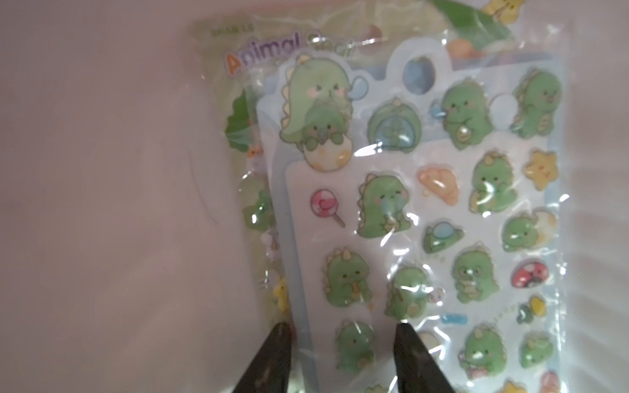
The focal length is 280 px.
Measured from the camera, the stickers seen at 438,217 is 0.096 m away.
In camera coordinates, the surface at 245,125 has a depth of 0.090 m.
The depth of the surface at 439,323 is 0.105 m.
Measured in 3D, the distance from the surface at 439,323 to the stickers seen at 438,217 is 0.039 m.
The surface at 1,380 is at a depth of 0.103 m.
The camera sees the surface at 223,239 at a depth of 0.100 m.
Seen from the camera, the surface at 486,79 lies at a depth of 0.086 m.
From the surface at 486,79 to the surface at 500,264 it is 0.064 m.
